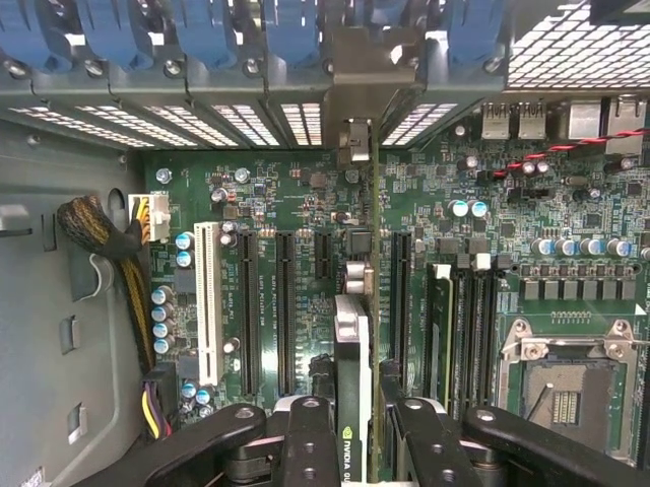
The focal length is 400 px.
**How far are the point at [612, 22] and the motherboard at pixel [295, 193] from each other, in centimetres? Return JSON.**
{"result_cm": 15.1}

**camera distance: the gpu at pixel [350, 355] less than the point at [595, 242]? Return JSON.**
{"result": true}

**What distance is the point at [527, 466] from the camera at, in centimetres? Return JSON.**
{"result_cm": 8.9}

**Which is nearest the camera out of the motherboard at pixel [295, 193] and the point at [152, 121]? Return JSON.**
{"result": "point at [152, 121]"}

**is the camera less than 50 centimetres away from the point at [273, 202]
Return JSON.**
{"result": true}

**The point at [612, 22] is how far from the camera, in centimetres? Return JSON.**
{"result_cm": 8.4}

